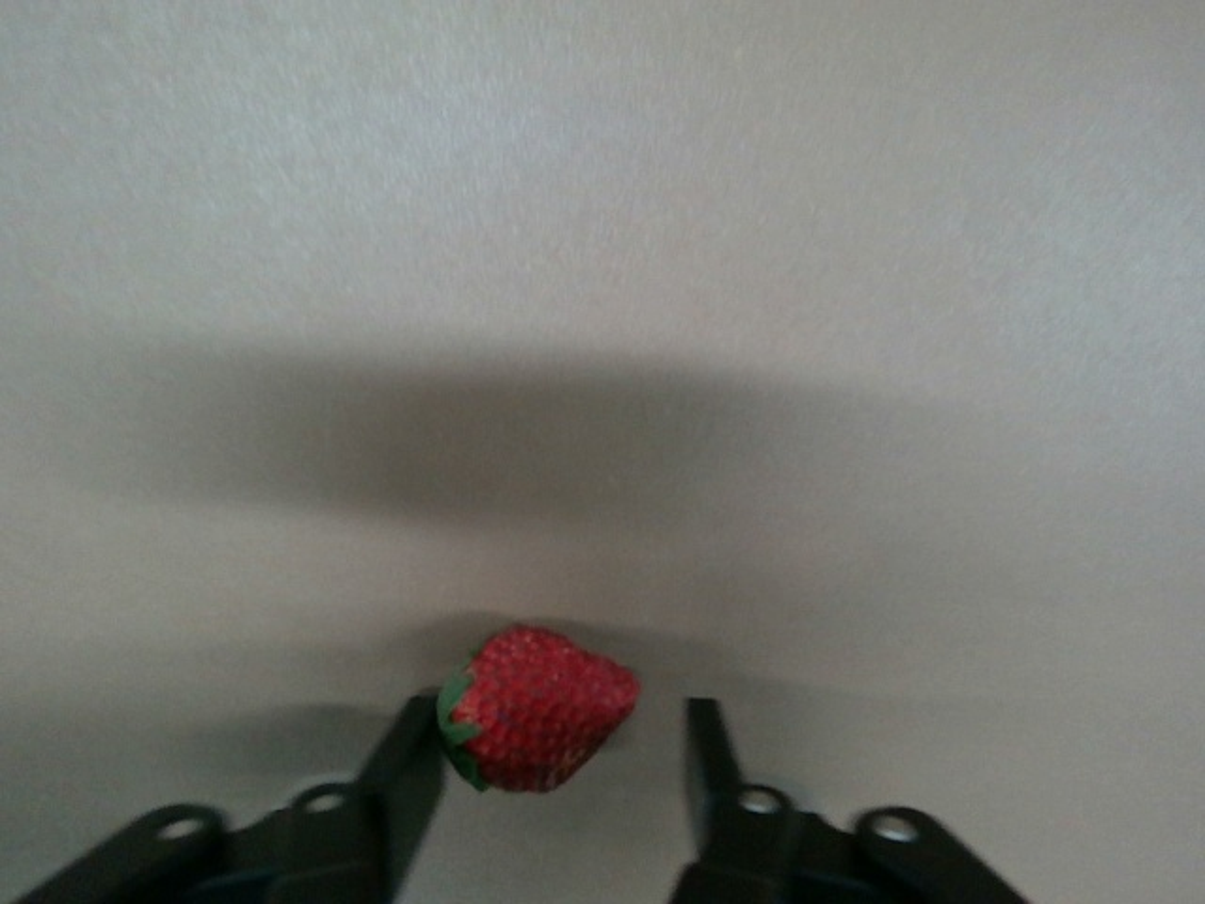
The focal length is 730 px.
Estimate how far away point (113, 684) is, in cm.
14.5
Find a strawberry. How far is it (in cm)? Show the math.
Position in the image: (533, 705)
Edge pixels: (464, 776), (585, 650)
Size in the image = sqrt((585 - 464)**2 + (776 - 650)**2) = 175 px
Physical size ~ 3.4 cm
Distance = focal length * physical size / size in the image = 730 * 3.4 / 175 = 14.2 cm
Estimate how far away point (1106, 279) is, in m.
0.163
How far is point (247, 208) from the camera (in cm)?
12.9
